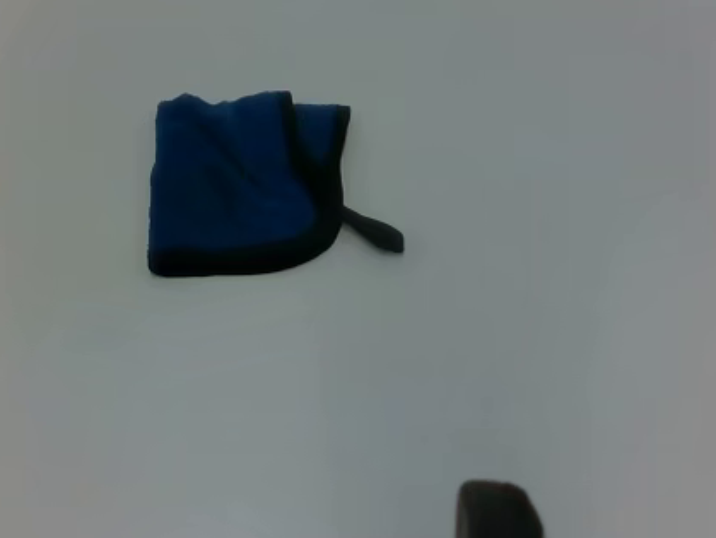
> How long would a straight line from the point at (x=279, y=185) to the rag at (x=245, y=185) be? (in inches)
0.8
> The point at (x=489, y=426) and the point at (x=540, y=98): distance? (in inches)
8.5
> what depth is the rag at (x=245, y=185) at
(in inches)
22.6
